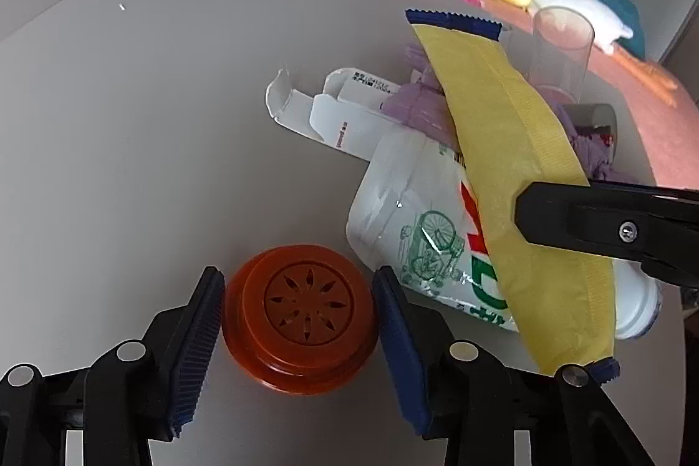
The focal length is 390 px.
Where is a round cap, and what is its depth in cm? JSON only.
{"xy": [300, 330], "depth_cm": 9.1}
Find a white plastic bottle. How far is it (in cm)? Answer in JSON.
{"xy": [414, 215], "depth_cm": 11.3}
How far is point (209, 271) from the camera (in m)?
0.11
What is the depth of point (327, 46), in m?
0.22
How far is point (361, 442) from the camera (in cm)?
10.2
